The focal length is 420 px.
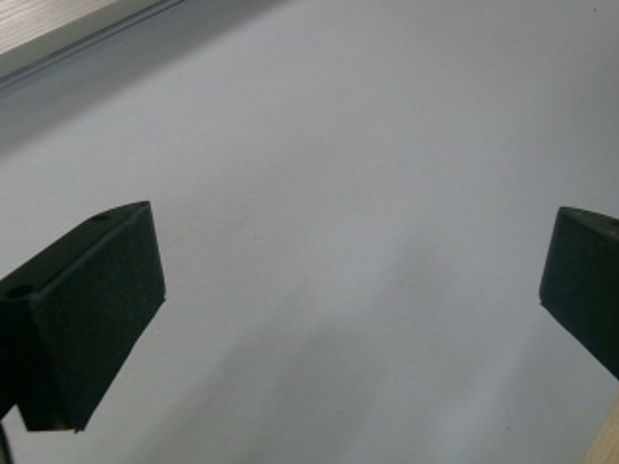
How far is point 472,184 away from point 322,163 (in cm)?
6.3

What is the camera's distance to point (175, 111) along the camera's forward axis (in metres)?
0.193

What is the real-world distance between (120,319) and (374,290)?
8.7 centimetres

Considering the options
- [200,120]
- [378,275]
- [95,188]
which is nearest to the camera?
[378,275]

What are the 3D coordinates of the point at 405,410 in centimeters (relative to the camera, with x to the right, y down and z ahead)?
(2.9, 5.4, 12.5)

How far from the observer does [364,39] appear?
224 millimetres

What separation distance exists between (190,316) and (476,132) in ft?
0.475

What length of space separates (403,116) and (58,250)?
0.516 feet

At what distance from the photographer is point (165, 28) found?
22.7 centimetres

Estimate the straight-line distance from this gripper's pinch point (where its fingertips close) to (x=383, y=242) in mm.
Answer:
48

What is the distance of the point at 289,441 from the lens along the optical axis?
0.121m

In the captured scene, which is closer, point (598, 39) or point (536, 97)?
point (536, 97)

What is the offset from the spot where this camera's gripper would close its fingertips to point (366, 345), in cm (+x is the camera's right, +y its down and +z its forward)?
(0.5, 3.5, 2.5)

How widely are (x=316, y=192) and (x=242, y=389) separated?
0.079m

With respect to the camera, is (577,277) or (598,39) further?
(598,39)

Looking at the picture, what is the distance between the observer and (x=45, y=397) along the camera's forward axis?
6.6 cm

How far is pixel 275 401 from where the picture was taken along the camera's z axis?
4.98 inches

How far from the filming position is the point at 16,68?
0.196 meters

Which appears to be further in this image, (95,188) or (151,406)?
(95,188)

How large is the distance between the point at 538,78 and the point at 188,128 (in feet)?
0.573

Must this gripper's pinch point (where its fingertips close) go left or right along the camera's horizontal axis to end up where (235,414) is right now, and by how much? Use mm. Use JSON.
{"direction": "left", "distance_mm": 36}

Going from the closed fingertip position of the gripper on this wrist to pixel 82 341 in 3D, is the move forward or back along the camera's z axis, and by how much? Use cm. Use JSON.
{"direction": "back", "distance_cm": 4.0}

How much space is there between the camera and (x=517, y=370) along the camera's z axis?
131 millimetres

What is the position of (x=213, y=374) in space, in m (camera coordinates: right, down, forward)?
(-0.030, 0.044, 0.131)

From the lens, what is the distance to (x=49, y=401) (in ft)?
0.218

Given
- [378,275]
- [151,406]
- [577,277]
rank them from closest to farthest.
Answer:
1. [577,277]
2. [151,406]
3. [378,275]

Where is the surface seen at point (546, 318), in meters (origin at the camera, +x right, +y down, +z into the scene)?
(0.081, 0.030, 0.141)
